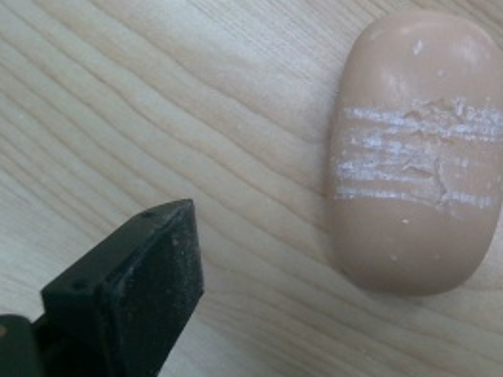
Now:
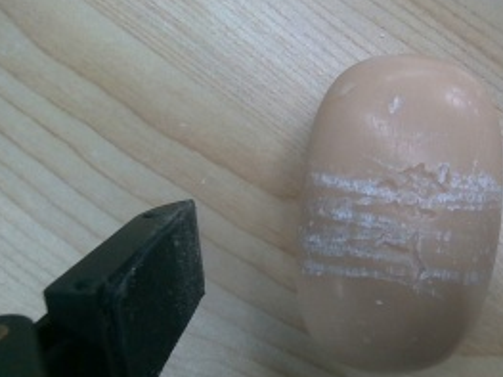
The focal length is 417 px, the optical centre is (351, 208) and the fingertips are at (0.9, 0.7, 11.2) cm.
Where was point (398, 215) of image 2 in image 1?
[422, 143]
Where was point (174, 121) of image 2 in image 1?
[214, 71]
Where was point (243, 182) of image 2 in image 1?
[276, 127]
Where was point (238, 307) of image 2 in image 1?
[268, 243]
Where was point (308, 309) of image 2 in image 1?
[340, 232]
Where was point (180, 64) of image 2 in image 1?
[220, 19]
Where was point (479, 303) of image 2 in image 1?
[491, 228]
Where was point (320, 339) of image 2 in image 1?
[351, 258]
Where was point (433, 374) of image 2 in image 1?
[447, 307]
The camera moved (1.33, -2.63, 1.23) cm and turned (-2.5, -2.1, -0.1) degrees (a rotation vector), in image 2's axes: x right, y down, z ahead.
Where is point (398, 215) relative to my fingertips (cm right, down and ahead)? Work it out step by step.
Same point in image 1: (422, 143)
Lens distortion: small
Corrected for the turn = (422, 143) rotated by (2.5, 2.1, 0.1) degrees = (439, 124)
Parallax in y = 124 - 215 = -91 px
Pixels from centre = 124 - 208 = -84 px
Depth = (focal length × move down - pixels from centre × move ahead) / parallax = (417 × (-2.63) - (-84) × 1.23) / (-91) = (-1096.71 - (-103.32)) / (-91) = -993.39 / (-91) = 10.9 cm
Right of the camera = (x - centre x) × depth / focal length = (398 - 351) × 10.9 / 417 = 1.2 cm
Down from the camera = (y - centre y) × depth / focal length = (215 - 208) × 10.9 / 417 = 0.2 cm
From the fingertips = (right, down, depth) - fingertips = (1.2, 0.2, 10.9) - (0.9, 0.7, 11.2) = (0.3, -0.5, -0.3) cm
Between the fingers? yes
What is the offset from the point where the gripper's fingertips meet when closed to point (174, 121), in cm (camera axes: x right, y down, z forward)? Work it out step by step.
Same point in image 1: (214, 71)
Lens distortion: small
Corrected for the turn = (214, 71) rotated by (2.5, 2.1, 0.1) degrees = (229, 52)
Parallax in y = 52 - 121 = -69 px
Pixels from centre = 52 - 208 = -156 px
Depth = (focal length × move down - pixels from centre × move ahead) / parallax = (417 × (-2.63) - (-156) × 1.23) / (-69) = (-1096.71 - (-191.88)) / (-69) = -904.83 / (-69) = 13.1 cm
Right of the camera = (x - centre x) × depth / focal length = (174 - 351) × 13.1 / 417 = -5.6 cm
Down from the camera = (y - centre y) × depth / focal length = (121 - 208) × 13.1 / 417 = -2.7 cm
From the fingertips = (right, down, depth) - fingertips = (-5.6, -2.7, 13.1) - (0.9, 0.7, 11.2) = (-6.5, -3.4, 1.9) cm
Between the fingers? no
